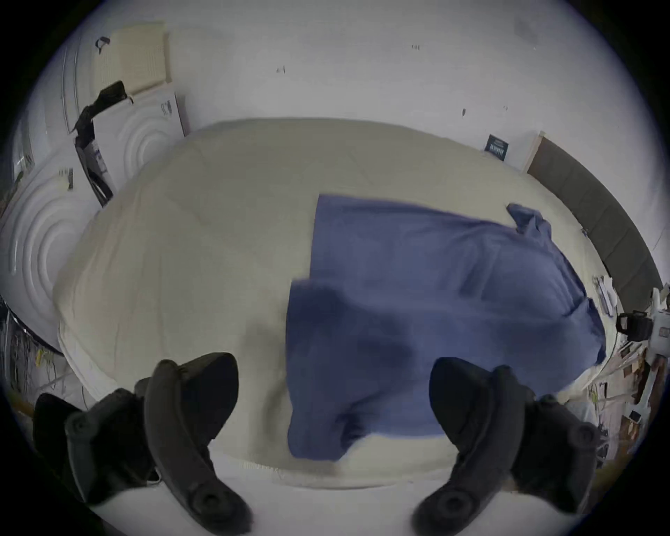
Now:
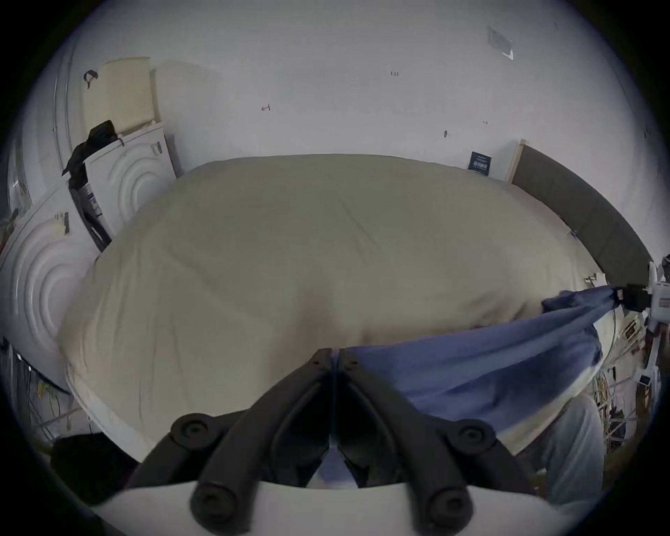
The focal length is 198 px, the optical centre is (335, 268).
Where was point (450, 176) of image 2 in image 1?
[464, 154]
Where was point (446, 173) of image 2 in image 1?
[460, 150]
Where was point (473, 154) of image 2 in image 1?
[491, 137]
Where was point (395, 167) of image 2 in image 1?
[409, 137]
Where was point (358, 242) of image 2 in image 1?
[363, 193]
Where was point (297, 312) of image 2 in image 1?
[290, 251]
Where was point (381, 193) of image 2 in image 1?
[391, 155]
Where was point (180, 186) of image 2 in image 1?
[187, 142]
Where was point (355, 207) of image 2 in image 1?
[362, 164]
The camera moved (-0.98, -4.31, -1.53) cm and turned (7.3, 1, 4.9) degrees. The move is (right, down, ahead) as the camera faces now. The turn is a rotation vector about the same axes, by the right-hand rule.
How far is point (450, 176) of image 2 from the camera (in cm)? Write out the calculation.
Same point in image 1: (464, 154)
Lens distortion: too large to triangulate
Depth by eye ≈ 74.3 cm
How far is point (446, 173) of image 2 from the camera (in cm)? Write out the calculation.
Same point in image 1: (460, 150)
Lens distortion: too large to triangulate
Depth by eye ≈ 77.5 cm
